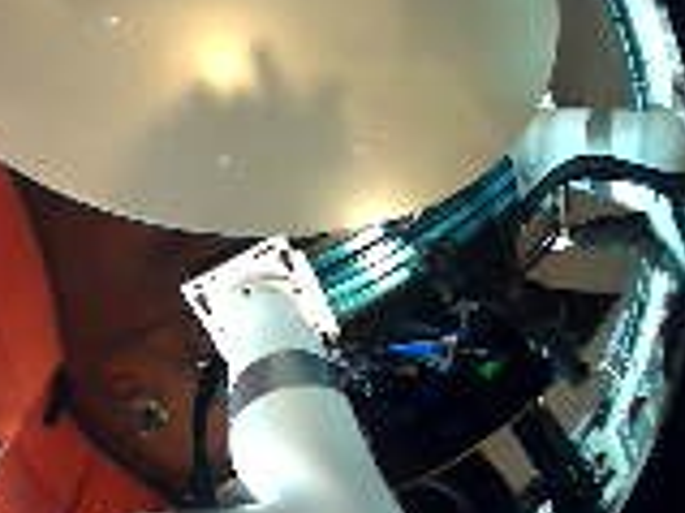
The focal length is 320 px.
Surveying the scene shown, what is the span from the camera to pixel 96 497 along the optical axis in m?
0.948

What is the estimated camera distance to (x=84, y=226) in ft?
2.452

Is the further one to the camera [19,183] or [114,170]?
[19,183]

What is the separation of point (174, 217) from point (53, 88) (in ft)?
0.513

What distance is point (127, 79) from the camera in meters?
0.189

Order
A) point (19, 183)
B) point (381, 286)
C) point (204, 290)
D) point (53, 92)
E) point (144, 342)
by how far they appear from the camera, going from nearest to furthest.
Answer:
point (53, 92), point (204, 290), point (381, 286), point (19, 183), point (144, 342)

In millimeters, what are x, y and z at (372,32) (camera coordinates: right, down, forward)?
(47, -179, 261)

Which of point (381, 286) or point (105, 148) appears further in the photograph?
point (381, 286)

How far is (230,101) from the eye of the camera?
23.1 cm

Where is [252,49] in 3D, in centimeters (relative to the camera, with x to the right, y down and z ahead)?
(-5.3, -16.0, 22.5)

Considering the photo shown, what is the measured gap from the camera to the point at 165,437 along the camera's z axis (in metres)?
1.169

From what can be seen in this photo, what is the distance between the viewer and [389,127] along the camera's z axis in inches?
11.53

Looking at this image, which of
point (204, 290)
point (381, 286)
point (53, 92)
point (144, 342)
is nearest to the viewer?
point (53, 92)

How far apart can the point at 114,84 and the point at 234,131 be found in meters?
0.107

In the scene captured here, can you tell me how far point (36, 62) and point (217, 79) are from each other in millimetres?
159

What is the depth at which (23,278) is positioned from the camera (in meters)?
0.603

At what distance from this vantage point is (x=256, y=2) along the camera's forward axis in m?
0.214

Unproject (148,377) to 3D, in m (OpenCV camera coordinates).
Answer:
(-0.640, 0.475, 1.024)

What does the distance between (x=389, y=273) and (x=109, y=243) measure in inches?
32.17

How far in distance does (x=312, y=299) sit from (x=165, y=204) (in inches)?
8.11

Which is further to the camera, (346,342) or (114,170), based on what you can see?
(346,342)

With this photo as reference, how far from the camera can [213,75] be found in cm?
21.9

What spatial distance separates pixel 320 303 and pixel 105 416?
1.237 meters
